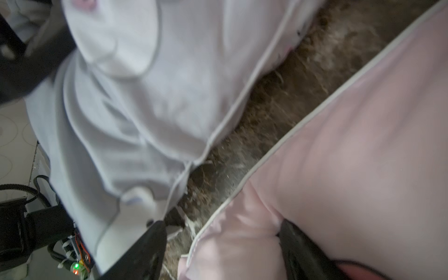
left or right from the fingertips to the grey pillowcase at (145, 97):
left
the grey pillowcase at (145, 97) observed depth (inches):
3
Vertical fingertip aim correction toward the grey pillowcase at (145, 97) (wrist cam):
up
